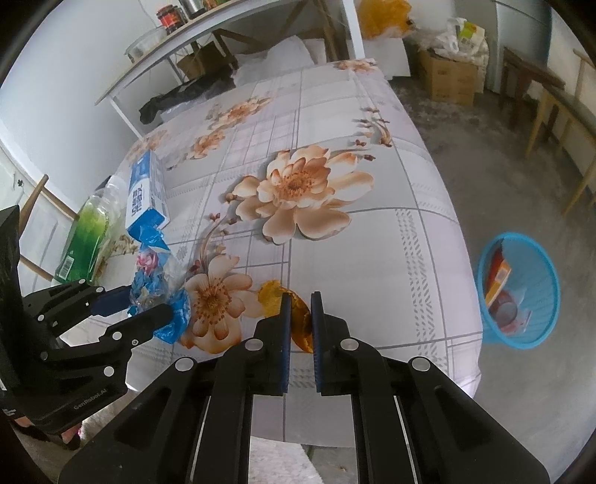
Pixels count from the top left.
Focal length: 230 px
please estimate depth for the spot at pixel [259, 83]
385 mm, roughly.
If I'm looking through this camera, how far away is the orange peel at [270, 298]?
145 mm, roughly.
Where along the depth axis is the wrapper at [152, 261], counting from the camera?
About 141 mm.
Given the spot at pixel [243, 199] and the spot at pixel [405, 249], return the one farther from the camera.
The spot at pixel [243, 199] is the farther one.
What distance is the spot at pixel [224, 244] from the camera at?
Depth: 188 mm.
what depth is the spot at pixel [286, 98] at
It's 304 mm away.
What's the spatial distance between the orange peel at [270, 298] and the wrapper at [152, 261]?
About 91 mm.
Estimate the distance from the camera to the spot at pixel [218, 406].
About 49 mm from the camera.
